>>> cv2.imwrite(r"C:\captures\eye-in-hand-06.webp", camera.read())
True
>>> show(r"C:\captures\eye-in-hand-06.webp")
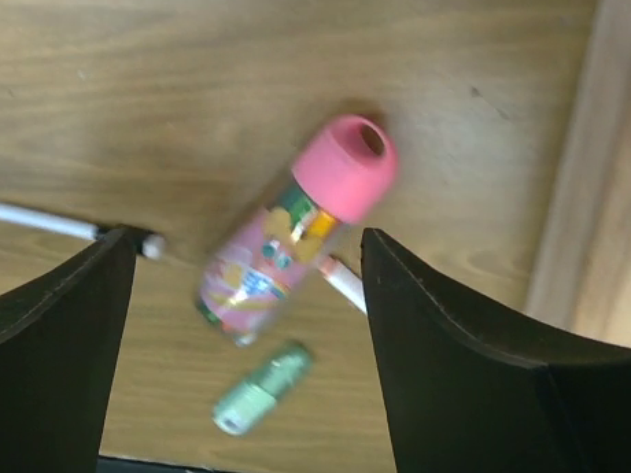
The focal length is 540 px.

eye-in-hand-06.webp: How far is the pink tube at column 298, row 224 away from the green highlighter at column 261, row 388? Approximately 13.9 centimeters
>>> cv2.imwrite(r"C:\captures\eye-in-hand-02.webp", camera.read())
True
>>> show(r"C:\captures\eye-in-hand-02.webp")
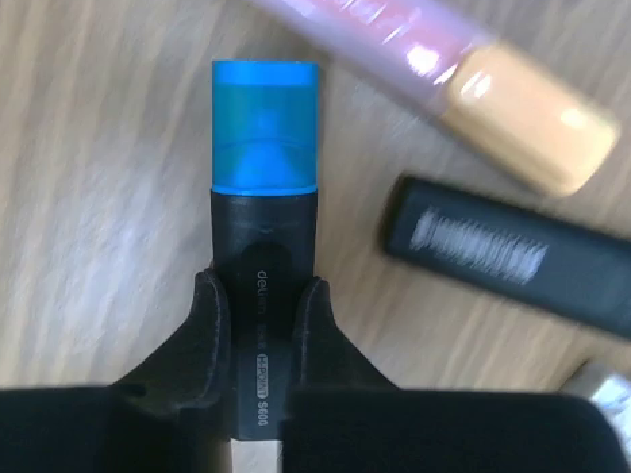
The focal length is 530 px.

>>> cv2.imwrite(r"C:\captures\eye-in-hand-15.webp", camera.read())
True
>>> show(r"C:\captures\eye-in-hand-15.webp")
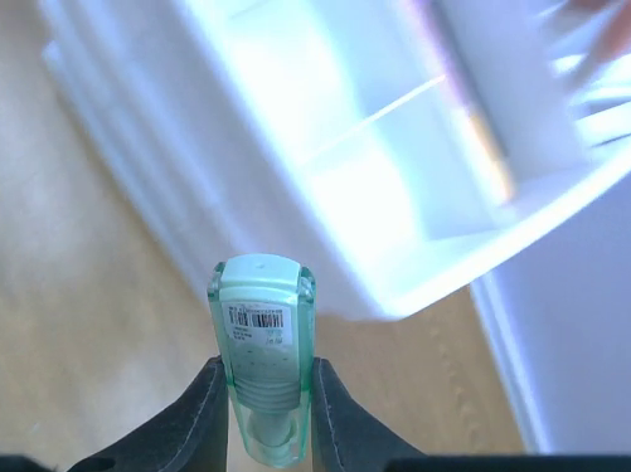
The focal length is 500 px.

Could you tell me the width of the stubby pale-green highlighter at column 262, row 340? Approximately 2.4 centimeters
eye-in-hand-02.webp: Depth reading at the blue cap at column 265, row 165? Approximately 12.4 centimeters
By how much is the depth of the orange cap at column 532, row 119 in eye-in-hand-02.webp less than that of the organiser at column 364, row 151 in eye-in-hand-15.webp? 8.7 centimeters
